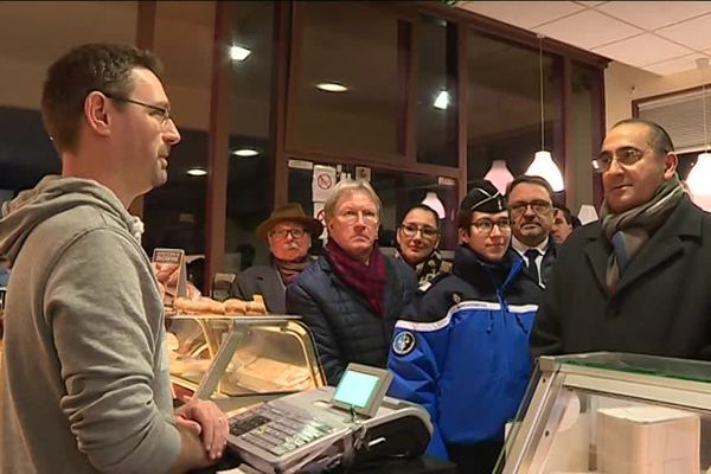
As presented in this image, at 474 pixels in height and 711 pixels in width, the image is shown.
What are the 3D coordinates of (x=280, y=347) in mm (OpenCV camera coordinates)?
(-197, 290, 1718)

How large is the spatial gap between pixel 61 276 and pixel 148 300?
0.13m

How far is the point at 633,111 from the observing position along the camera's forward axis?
5.25 feet

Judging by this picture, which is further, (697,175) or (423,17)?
(423,17)

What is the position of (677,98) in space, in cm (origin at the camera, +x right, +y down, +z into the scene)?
(75, -32, 153)

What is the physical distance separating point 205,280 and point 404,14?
1532mm

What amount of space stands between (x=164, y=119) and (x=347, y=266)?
3.04ft

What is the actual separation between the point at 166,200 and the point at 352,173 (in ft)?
3.22

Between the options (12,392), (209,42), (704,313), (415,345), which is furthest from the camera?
(209,42)

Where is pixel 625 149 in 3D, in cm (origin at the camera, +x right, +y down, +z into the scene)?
(59, -19, 144)

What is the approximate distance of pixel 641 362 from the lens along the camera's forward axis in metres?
1.10

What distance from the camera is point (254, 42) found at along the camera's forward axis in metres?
2.90

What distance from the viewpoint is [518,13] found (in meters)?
1.84

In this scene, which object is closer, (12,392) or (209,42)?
(12,392)

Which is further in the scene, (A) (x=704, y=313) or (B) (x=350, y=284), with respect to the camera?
(B) (x=350, y=284)

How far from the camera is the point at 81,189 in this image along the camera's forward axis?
39.1 inches

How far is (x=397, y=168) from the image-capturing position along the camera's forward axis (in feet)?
11.6

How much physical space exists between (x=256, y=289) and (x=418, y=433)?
168cm

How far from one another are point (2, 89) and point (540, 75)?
5.81ft

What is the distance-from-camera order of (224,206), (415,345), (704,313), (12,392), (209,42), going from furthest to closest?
(224,206)
(209,42)
(415,345)
(704,313)
(12,392)

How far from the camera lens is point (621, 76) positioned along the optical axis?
1.69 metres

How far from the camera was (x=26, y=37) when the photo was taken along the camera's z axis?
1.95 m

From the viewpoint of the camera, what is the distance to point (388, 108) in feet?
11.0
